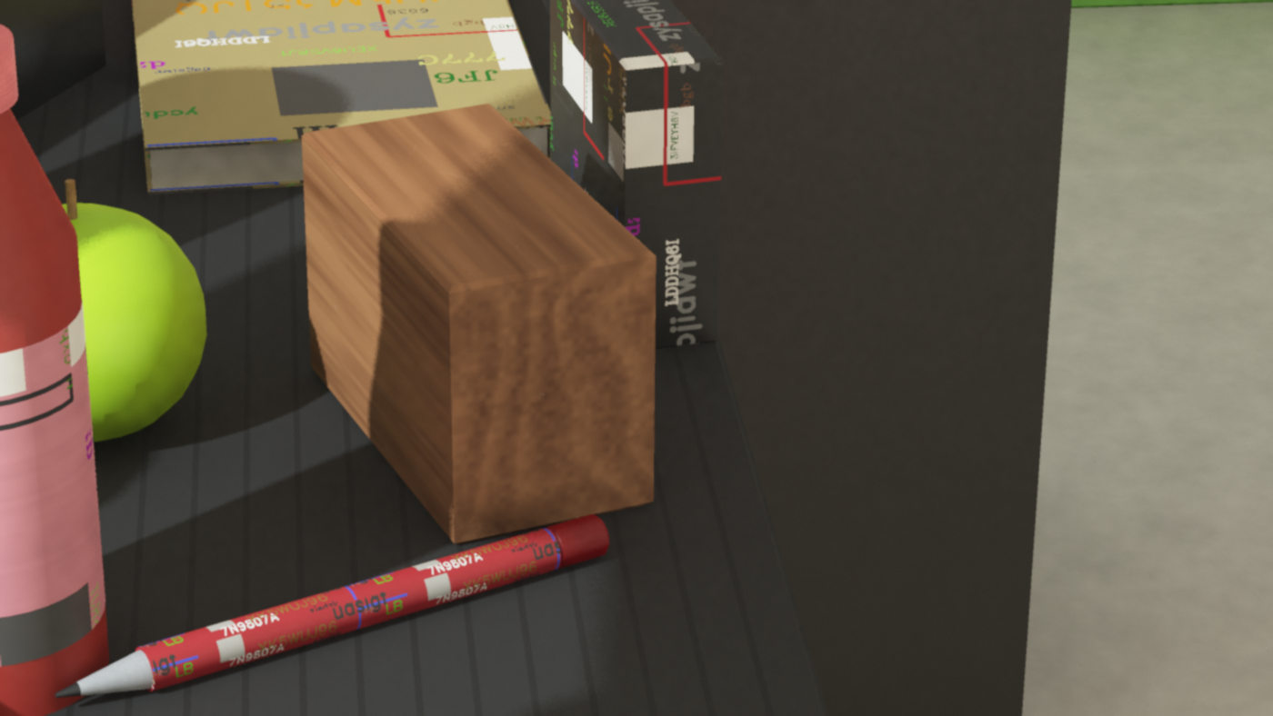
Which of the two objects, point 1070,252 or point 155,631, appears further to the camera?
point 1070,252

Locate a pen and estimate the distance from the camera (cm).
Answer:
(348, 608), 75.7 cm

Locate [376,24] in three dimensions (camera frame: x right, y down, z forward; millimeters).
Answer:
(-86, -111, 1081)

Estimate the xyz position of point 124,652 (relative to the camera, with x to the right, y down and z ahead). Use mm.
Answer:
(-118, 68, 754)

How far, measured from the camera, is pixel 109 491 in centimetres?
82.4

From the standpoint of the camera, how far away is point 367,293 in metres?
0.83

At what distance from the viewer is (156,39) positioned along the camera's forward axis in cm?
106.6

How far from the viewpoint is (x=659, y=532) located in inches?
31.76

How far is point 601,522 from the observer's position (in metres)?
0.79

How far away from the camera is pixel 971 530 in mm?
2324

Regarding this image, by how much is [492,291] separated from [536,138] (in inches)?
9.43

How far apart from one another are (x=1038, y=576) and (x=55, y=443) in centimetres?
197.5

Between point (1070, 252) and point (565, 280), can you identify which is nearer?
point (565, 280)

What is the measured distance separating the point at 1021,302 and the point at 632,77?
1413 millimetres

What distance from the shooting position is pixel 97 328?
0.81 meters

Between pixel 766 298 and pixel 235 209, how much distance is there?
4.139 feet

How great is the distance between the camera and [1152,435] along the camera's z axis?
2.84 m

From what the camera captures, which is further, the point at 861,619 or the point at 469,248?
the point at 861,619
